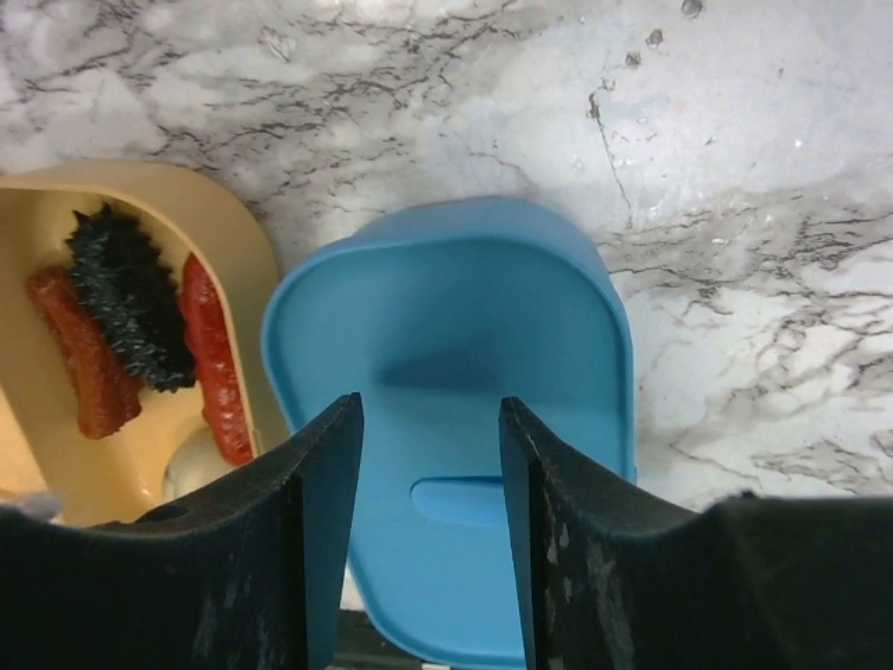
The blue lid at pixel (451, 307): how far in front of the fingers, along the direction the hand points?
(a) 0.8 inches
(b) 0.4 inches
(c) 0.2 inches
(a) 0.8 inches
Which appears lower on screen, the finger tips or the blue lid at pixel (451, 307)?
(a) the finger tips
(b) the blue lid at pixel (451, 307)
(a) the finger tips
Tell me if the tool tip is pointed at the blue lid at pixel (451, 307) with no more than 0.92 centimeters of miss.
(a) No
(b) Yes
(a) No
